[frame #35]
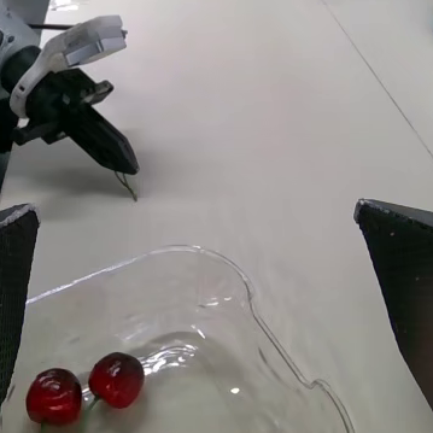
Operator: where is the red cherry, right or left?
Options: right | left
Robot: left
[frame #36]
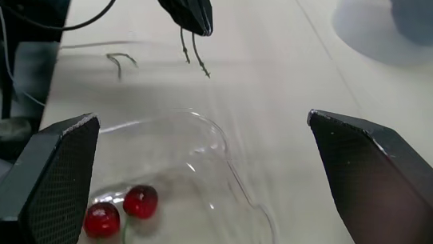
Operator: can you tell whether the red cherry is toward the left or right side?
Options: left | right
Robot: left
